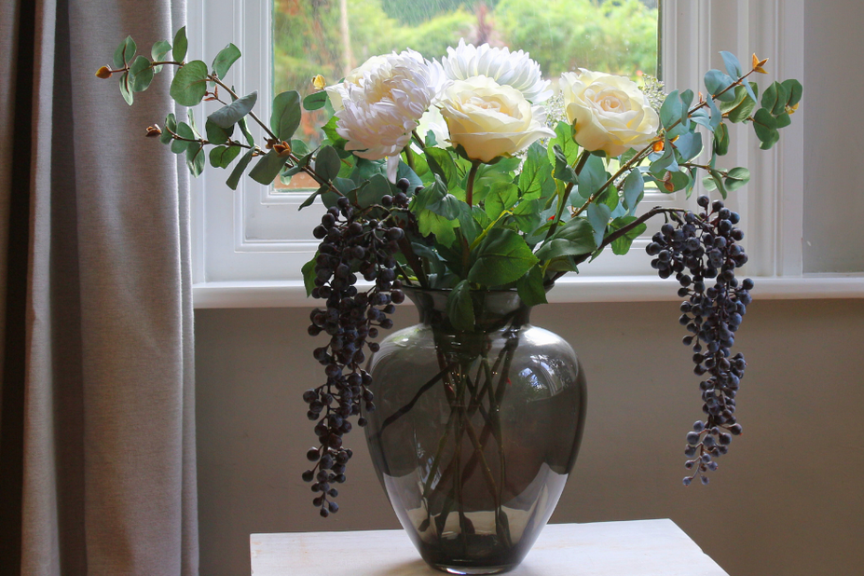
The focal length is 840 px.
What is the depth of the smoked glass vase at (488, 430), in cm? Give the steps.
Endpoints: (478, 290), (478, 573)
Actual size: about 28.8 cm
Size in the image = 573 - 290 = 283 px
Depth = focal length * actual size / size in the image = 840 * 28.8 / 283 = 85.5 cm
